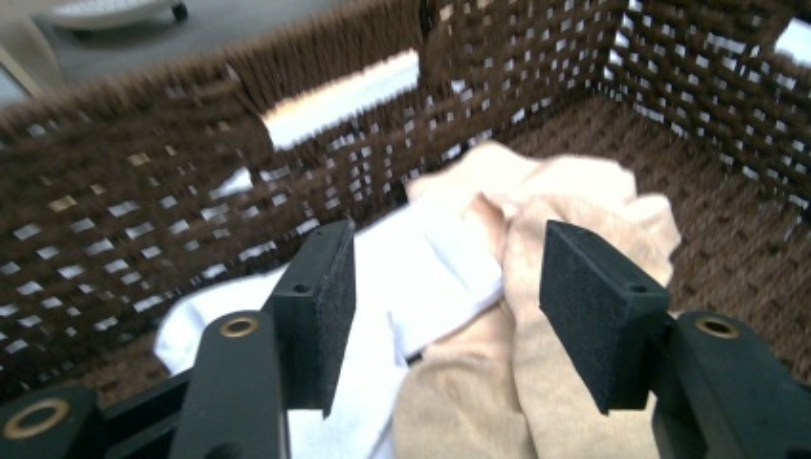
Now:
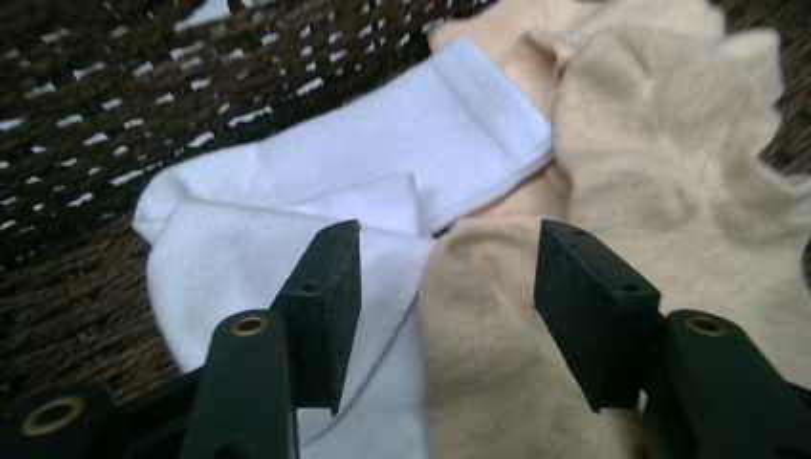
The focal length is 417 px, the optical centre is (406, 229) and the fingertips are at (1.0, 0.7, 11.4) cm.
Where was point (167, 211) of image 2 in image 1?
[186, 340]
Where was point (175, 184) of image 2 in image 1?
[192, 313]
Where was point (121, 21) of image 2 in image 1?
[170, 196]
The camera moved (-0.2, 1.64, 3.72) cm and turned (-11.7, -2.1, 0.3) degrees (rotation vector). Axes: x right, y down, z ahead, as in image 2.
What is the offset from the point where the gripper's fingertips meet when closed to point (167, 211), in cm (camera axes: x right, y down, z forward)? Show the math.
Same point in image 1: (186, 340)
Lens distortion: small
With the camera's turn undone = (186, 340) rotated by (11.7, 2.1, -0.3) degrees = (212, 252)
Shift in x = 212 - 167 = 45 px
Pixels from centre = 212 - 406 = -194 px
Depth = (focal length × move right - pixels from centre × move ahead) / shift = (417 × (-0.2) - (-194) × 3.72) / 45 = (-83.4 - (-721.68)) / 45 = 638.28 / 45 = 14.2 cm
Right of the camera = (x - centre x) × depth / focal length = (167 - 406) × 14.2 / 417 = -8.1 cm
Down from the camera = (y - centre y) × depth / focal length = (211 - 229) × 14.2 / 417 = -0.6 cm
Offset = (right, down, depth) - fingertips = (-8.1, -0.6, 14.2) - (1.0, 0.7, 11.4) = (-9.1, -1.3, 2.8) cm
Is that point where the fingertips would close? no
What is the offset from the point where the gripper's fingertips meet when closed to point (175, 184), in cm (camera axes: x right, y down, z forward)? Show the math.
Same point in image 1: (192, 313)
Lens distortion: small
With the camera's turn undone = (192, 313) rotated by (11.7, 2.1, -0.3) degrees = (215, 227)
Shift in y = 227 - 184 = 43 px
Pixels from centre = 227 - 229 = -2 px
Depth = (focal length × move down - pixels from centre × move ahead) / shift = (417 × 1.64 - (-2) × 3.72) / 43 = (683.88 - (-7.44)) / 43 = 691.32 / 43 = 16.1 cm
Right of the camera = (x - centre x) × depth / focal length = (175 - 406) × 16.1 / 417 = -8.9 cm
Down from the camera = (y - centre y) × depth / focal length = (184 - 229) × 16.1 / 417 = -1.7 cm
Offset = (right, down, depth) - fingertips = (-8.9, -1.7, 16.1) - (1.0, 0.7, 11.4) = (-9.9, -2.4, 4.7) cm
Is that point where the fingertips would close? no
